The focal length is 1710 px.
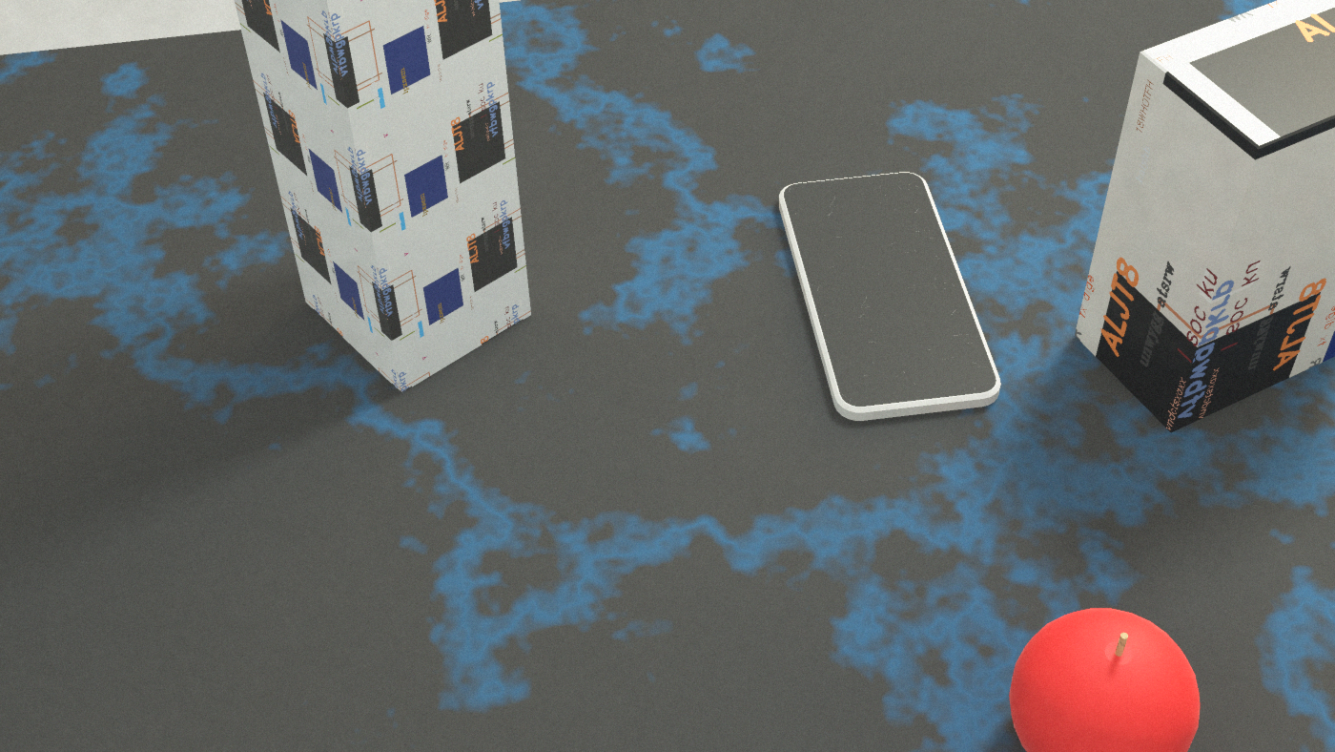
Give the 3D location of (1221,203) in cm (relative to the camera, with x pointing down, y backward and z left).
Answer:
(-6.3, -62.0, -20.1)

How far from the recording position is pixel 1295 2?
25.52 inches

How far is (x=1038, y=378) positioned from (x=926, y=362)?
4.9 cm

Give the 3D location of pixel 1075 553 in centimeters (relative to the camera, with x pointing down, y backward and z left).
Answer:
(6.9, -66.1, -15.8)

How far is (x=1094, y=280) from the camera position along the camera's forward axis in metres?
0.711

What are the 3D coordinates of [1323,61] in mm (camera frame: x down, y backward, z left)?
(-115, -623, -239)

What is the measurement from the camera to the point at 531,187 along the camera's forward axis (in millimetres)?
812

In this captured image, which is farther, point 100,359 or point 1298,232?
point 100,359

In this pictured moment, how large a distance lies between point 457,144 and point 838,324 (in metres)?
0.185

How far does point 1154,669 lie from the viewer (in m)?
0.559

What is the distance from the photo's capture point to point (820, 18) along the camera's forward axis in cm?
90.1

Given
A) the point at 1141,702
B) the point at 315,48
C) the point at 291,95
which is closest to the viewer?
the point at 1141,702

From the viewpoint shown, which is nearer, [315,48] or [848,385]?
[315,48]

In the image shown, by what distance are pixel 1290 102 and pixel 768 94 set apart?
307 mm

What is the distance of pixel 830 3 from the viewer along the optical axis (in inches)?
35.84

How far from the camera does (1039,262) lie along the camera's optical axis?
2.533ft

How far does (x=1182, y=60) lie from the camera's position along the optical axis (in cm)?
62.5

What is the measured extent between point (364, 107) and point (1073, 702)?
1.055ft

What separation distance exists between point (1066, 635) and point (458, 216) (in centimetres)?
28.7

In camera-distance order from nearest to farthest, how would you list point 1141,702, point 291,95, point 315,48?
point 1141,702, point 315,48, point 291,95

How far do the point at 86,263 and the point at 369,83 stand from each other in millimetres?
238

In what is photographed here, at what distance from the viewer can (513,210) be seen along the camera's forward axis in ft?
2.312
